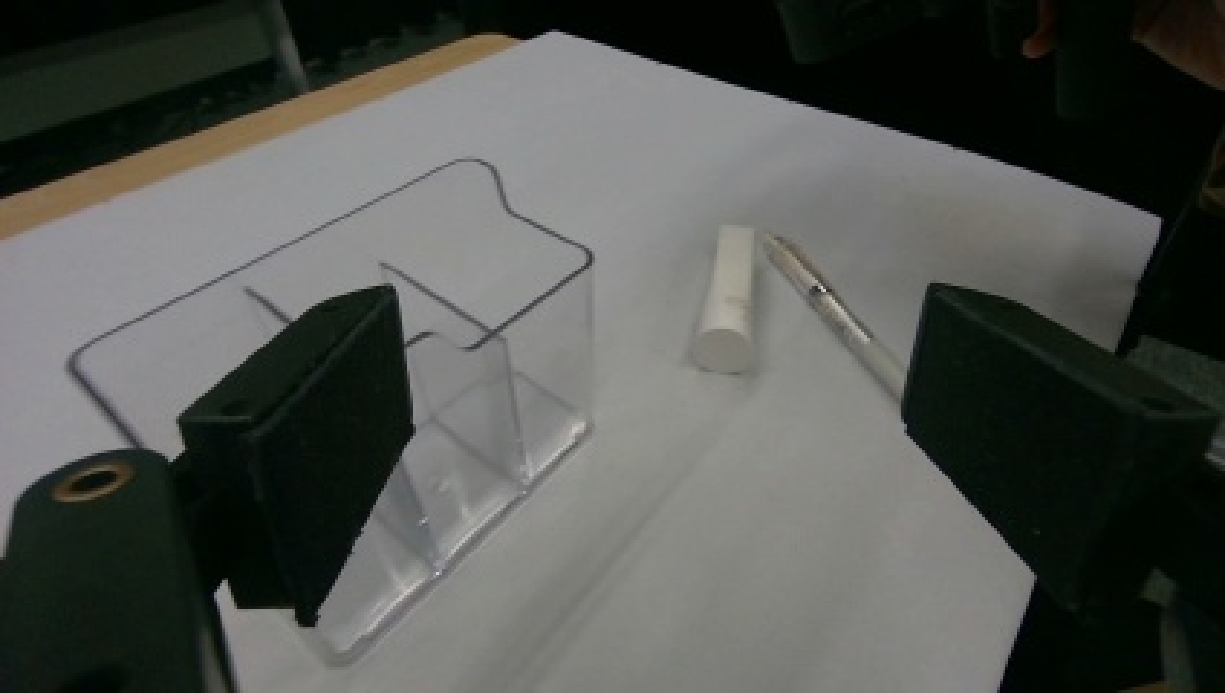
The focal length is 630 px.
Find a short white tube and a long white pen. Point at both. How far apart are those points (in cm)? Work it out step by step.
Short white tube: pixel (726, 327), depth ≈ 26.6 cm
Long white pen: pixel (784, 252), depth ≈ 33.0 cm
Difference across the image ≈ 5.9 cm
Depth difference = 33.0 - 26.6 = 6.4 cm
Straight-line distance = sqrt(difference across the image^2 + depth difference^2) = sqrt(5.9^2 + 6.4^2) = 8.7 cm
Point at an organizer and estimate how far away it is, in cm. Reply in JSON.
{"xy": [486, 275], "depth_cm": 23.4}
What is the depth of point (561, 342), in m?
0.20
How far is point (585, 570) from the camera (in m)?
0.22
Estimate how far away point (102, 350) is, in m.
0.15
